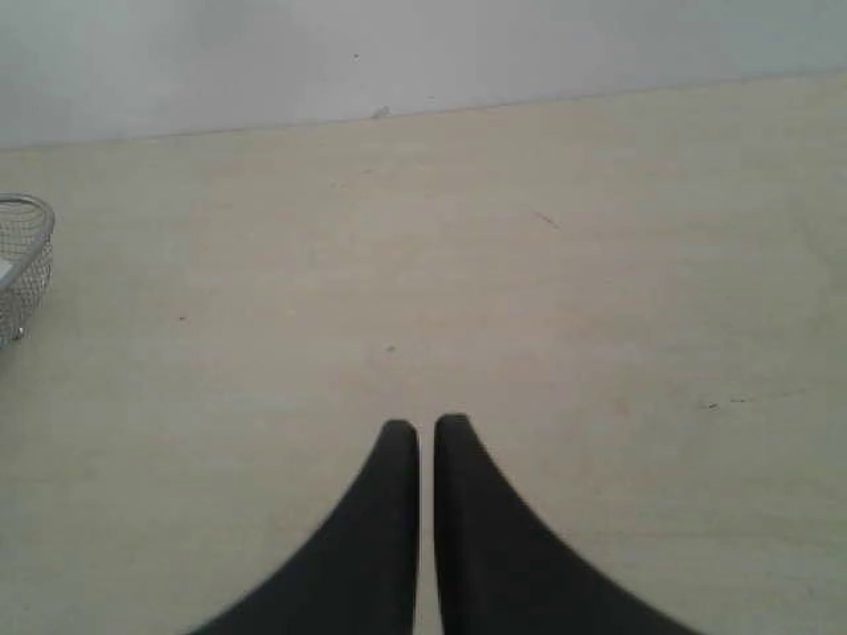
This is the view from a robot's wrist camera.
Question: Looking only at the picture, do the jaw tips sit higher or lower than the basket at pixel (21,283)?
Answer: lower

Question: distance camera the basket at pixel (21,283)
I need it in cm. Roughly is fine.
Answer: 45

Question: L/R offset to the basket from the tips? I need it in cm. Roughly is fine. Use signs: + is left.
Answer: 27

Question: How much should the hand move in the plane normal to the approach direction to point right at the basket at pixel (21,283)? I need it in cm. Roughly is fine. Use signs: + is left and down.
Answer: [27, 8]

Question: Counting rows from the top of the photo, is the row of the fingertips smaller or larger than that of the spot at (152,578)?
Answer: smaller

